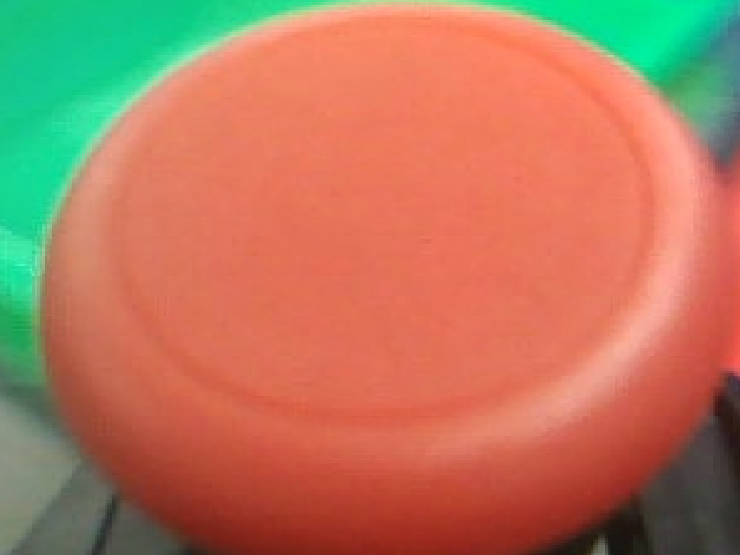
(1) Is point x=8, y=46 in front of point x=499, y=314, as seen from the camera?
(A) Yes
(B) No
Solution: (B)
(2) What distance separates point x=429, y=125 from the camera?
(A) 0.083 metres
(B) 0.257 metres
(C) 0.146 metres
(D) 0.454 metres
Solution: (A)
(3) When you look at this photo, can you tell me which of the two, point x=728, y=456 or point x=673, y=406, is positioned farther away from the camera that took it?
(A) point x=728, y=456
(B) point x=673, y=406
Solution: (A)
(4) Determine the distance from point x=499, y=314 to point x=429, y=125. In m, please.
Solution: 0.017 metres
(5) Between point x=728, y=456 and point x=379, y=536, what's the distance?
(A) 0.040 metres
(B) 0.021 metres
Solution: (A)
